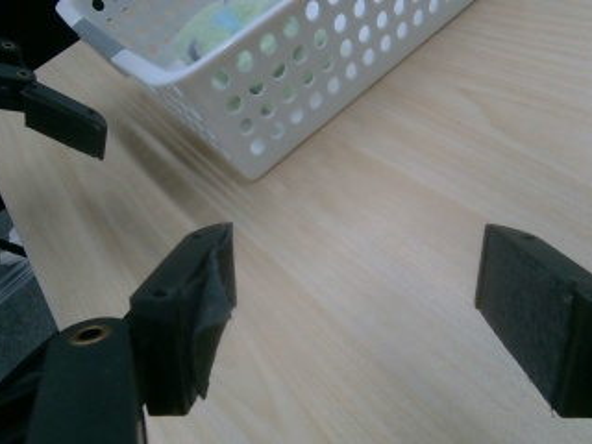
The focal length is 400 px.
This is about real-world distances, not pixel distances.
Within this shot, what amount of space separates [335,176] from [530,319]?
0.156 meters

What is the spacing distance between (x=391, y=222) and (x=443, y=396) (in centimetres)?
8.2

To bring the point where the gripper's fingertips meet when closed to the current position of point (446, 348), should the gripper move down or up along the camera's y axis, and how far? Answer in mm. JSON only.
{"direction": "down", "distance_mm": 41}

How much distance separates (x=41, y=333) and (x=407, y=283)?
128.1 centimetres

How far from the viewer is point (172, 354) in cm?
6.6

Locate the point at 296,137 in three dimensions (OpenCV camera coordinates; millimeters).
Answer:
(1, -50, 241)

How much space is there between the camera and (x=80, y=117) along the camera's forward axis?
200 millimetres

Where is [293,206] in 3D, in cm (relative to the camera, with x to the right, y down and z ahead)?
(-0.1, -0.9, 22.4)

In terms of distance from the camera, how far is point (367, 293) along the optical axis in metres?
0.180

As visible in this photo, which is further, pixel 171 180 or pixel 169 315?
pixel 171 180

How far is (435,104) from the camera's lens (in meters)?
0.230

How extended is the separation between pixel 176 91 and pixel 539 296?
17.9cm

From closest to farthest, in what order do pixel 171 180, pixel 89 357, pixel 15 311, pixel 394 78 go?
pixel 89 357 → pixel 394 78 → pixel 171 180 → pixel 15 311

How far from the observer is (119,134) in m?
0.328

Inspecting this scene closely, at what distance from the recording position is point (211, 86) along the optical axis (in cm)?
18.9

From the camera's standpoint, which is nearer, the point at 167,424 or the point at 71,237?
the point at 167,424

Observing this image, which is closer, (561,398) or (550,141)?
(561,398)

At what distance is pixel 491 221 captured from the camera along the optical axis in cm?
17.8

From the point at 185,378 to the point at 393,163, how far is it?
0.175 meters

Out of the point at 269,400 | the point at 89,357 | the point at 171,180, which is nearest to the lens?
the point at 89,357

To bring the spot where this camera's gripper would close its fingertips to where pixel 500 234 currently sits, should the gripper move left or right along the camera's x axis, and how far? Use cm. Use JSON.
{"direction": "right", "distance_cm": 3.0}

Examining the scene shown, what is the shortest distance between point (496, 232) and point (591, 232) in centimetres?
10.5

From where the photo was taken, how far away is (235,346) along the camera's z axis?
0.188 metres

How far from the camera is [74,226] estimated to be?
28.1 cm

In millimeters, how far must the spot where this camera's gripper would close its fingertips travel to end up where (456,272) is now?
81

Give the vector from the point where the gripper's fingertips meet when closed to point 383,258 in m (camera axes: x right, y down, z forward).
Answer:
(0.026, 0.008, 0.075)

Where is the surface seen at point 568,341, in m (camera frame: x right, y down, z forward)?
(0.048, 0.021, 0.067)
